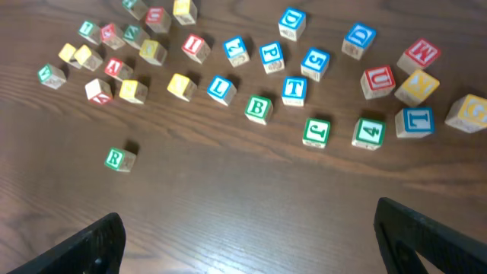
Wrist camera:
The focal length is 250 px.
<question>Is the green block at pixel [114, 160] left or right of the gripper, and by how much?</question>
<answer>Left 0.201 m</answer>
<question>Work out how far the gripper fingertips are from the green cube at pixel [316, 129].</question>
<answer>About 0.247 m</answer>
<question>How much farther forward along the gripper's pointing direction is the green block at pixel [114, 160] than the fingertips?</question>
<answer>About 0.263 m</answer>
